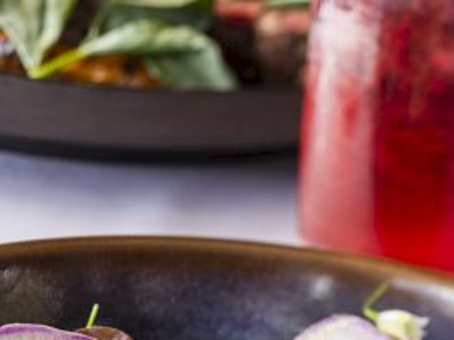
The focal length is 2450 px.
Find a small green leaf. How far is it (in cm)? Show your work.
Location: (159, 55)
Edge pixels: (33, 70), (223, 61)
Span in pixels = √((223 - 33)² + (70 - 61)²) = 190 px
True span ≈ 6.2 cm
Depth = focal length × true span / span in pixels = 2450 × 6.2 / 190 = 79.9 cm
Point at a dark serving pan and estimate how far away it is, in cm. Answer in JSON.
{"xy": [33, 103], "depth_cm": 74.6}
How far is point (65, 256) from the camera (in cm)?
63.7
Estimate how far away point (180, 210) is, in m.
0.81
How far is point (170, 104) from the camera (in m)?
0.76
